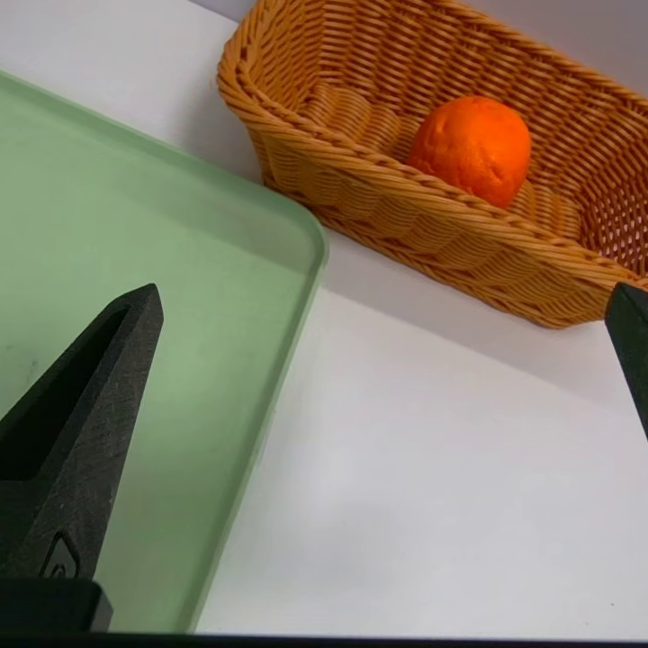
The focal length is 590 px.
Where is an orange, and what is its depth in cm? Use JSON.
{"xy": [472, 138], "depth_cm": 33.1}
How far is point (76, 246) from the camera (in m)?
0.30
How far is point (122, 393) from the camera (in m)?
0.10
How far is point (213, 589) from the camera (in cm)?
24.3
